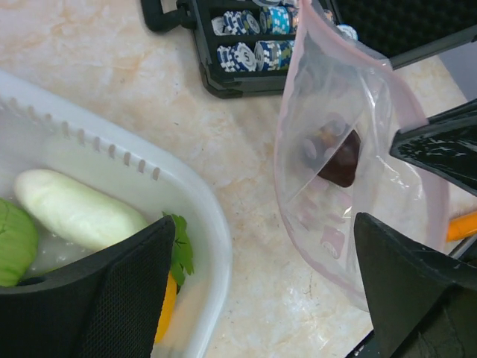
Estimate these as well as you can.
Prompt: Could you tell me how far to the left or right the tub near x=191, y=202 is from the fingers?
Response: Close to 5.7 centimeters left.

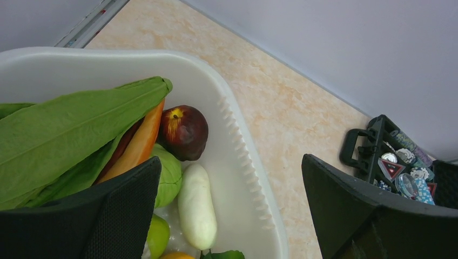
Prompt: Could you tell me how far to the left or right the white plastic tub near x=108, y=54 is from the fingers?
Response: Close to 15.3 centimeters left.

